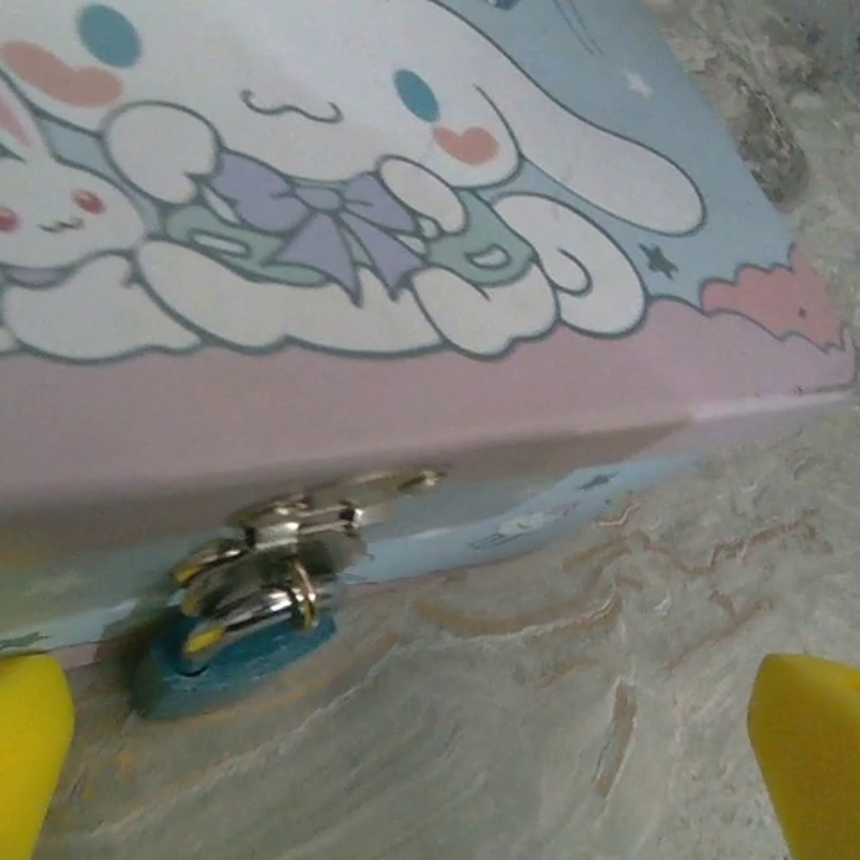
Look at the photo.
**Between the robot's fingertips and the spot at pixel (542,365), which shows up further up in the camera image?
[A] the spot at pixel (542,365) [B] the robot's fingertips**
A

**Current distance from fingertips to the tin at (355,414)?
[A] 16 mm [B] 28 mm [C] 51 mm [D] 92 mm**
C

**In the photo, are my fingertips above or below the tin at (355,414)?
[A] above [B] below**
B

